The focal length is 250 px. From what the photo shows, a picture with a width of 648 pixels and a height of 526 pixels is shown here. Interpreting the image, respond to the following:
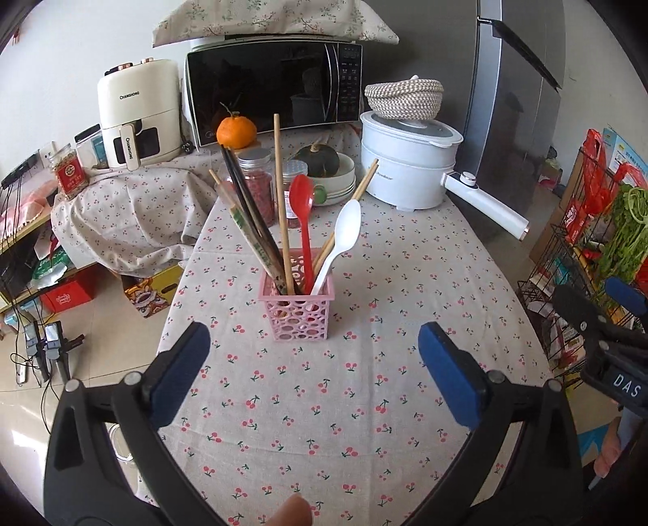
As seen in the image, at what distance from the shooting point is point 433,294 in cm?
36.1

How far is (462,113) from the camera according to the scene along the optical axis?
49.1 centimetres

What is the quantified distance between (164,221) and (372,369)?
24.00 inches

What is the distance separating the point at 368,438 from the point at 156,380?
24.6cm

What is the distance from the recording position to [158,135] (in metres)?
0.49

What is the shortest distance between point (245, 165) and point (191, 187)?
0.26 meters

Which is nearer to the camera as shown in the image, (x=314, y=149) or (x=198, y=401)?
(x=198, y=401)

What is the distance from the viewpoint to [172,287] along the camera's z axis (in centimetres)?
66.8

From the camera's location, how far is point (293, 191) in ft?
0.84

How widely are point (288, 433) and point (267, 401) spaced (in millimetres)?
46

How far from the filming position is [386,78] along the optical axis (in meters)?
0.67

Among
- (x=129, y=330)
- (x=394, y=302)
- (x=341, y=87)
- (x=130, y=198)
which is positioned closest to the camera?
(x=394, y=302)

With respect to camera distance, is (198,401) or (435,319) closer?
(198,401)

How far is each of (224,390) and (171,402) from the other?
0.23 meters

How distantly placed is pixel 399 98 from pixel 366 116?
9.3 cm

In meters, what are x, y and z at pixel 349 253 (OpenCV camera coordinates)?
(0.062, -0.002, 0.428)

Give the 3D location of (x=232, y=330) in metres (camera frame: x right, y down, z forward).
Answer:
(-0.110, 0.105, 0.319)

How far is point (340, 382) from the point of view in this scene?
10.54 inches

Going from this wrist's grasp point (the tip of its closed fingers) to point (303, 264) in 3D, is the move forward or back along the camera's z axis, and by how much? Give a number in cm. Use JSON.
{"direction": "forward", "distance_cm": 17.4}

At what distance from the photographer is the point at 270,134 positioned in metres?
0.61

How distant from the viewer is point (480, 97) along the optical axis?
0.42 meters

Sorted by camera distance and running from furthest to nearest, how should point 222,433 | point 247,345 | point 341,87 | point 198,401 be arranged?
1. point 341,87
2. point 247,345
3. point 198,401
4. point 222,433

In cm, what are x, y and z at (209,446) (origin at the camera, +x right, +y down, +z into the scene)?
(-11.6, 21.6, 19.8)

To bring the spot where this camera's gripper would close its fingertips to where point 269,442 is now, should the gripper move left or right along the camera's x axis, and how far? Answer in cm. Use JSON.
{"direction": "left", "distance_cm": 4.7}

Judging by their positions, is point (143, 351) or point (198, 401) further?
point (143, 351)

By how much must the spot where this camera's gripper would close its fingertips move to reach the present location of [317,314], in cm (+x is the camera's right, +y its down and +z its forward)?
(0.5, 3.1, 13.6)

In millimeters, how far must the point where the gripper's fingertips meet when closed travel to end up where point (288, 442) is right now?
189
